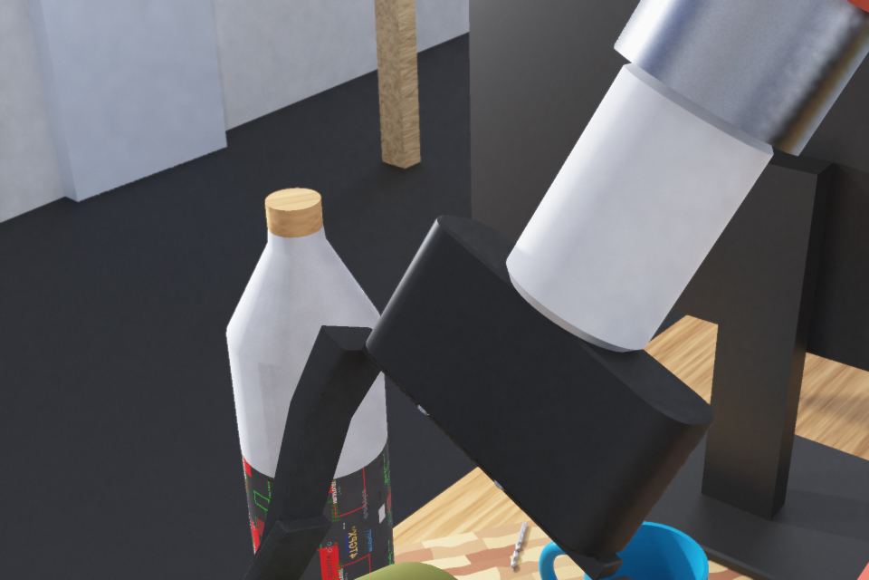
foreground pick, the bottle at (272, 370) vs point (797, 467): The bottle at (272, 370).
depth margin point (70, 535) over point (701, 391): 121 cm.
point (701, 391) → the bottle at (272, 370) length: 50 cm.
